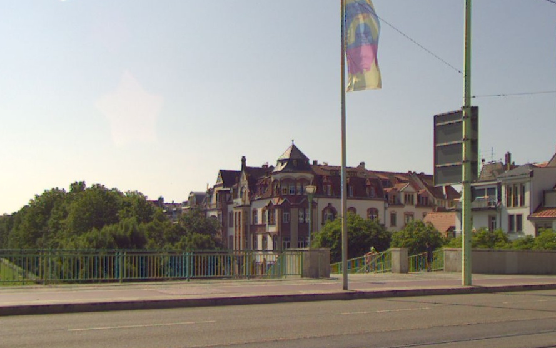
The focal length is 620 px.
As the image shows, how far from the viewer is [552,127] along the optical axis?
2572 centimetres

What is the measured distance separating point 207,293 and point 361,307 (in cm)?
409

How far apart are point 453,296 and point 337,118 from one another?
6134 mm

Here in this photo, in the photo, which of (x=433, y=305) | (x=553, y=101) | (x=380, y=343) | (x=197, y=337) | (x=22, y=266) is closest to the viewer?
(x=380, y=343)

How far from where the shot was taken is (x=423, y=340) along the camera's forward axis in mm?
8811

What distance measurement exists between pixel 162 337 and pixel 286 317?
139 inches

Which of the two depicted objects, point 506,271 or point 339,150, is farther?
point 506,271

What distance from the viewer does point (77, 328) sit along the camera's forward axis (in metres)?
9.80

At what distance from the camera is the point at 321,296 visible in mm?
16966

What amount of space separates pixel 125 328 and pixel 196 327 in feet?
3.92

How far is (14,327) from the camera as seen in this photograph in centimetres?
993

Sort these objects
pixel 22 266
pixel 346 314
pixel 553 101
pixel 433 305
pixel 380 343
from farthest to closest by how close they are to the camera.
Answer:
pixel 553 101
pixel 22 266
pixel 433 305
pixel 346 314
pixel 380 343

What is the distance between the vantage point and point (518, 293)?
60.6 feet

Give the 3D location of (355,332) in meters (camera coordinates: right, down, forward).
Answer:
(1.17, 2.30, 9.24)

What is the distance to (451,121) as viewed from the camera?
2343 cm

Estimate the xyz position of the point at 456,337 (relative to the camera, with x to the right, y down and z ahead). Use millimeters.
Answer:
(2628, 2324, 9095)

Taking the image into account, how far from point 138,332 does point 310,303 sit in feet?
20.2

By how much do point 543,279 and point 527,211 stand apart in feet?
135

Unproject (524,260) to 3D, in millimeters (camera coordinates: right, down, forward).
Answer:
(12029, 4122, 30828)

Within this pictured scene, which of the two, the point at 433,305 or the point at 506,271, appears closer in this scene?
the point at 433,305

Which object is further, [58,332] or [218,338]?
[58,332]

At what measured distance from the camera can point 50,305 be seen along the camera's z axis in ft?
43.9

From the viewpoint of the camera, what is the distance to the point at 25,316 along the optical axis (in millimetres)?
11819
